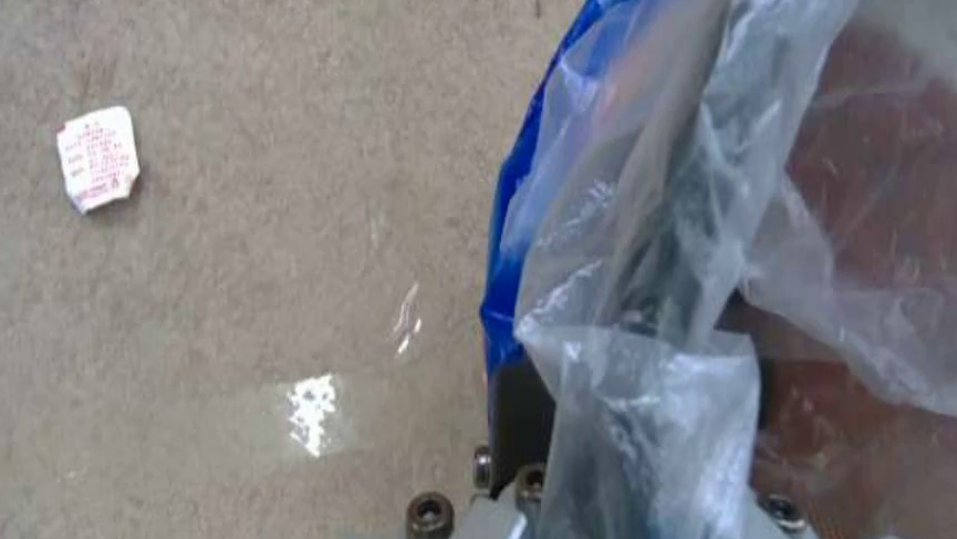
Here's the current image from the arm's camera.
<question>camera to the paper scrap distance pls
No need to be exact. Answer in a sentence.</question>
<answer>It's about 14 inches away.</answer>
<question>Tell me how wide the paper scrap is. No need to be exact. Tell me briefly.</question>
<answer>Probably around 2 inches.</answer>
